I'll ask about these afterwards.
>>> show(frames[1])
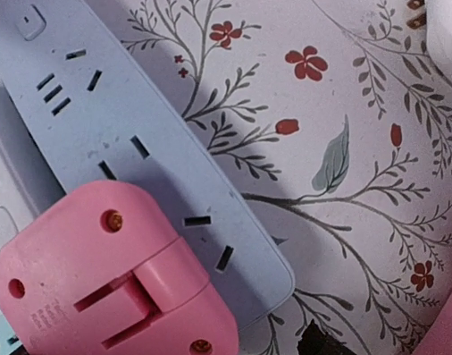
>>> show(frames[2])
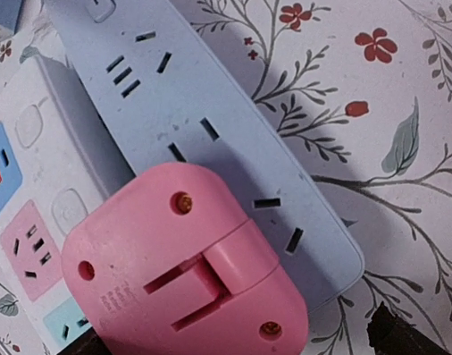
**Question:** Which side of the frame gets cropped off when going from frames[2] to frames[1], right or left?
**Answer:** left

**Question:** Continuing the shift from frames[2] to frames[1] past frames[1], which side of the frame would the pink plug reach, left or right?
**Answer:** left

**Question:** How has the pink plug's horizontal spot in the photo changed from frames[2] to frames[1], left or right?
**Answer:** left

